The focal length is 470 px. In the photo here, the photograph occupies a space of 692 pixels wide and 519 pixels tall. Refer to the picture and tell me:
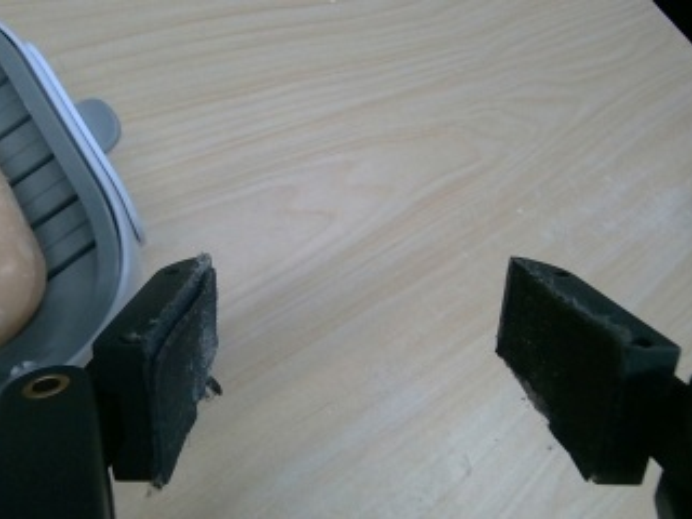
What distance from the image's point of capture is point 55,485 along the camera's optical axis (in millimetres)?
47

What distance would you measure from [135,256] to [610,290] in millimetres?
268

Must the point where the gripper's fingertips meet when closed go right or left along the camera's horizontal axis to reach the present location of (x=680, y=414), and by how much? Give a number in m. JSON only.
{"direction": "right", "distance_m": 0.044}

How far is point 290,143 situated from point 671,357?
20.3 centimetres

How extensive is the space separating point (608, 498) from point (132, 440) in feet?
0.787

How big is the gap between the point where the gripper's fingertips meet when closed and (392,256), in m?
0.125

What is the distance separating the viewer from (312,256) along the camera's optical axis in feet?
0.720

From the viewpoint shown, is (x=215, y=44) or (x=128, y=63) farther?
(x=215, y=44)

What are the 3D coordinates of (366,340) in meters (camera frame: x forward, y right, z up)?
(0.212, 0.009, -0.036)

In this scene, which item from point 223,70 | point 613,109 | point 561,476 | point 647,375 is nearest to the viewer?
point 647,375

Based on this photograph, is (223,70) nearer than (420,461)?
No

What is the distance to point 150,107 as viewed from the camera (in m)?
0.219

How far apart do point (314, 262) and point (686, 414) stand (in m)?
0.165

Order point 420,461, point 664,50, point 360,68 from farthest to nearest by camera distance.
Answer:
1. point 664,50
2. point 360,68
3. point 420,461

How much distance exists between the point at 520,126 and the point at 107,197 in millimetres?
276

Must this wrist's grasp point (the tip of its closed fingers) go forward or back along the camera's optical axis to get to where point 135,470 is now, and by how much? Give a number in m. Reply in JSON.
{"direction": "back", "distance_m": 0.046}

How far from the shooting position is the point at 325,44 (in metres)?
0.282

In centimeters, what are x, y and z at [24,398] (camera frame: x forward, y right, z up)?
(6.0, -4.3, -1.9)

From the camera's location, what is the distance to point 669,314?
0.298 meters

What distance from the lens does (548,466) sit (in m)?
0.222

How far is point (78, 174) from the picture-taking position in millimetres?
132

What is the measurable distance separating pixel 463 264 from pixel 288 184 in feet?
0.332

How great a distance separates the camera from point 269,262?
0.210 metres

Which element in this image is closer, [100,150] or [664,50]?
[100,150]

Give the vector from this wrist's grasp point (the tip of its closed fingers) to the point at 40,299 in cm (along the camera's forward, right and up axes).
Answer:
(1.5, -9.1, -0.4)

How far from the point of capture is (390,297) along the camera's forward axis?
0.226m

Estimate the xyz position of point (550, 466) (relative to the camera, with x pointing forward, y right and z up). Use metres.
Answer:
(0.223, 0.095, -0.096)
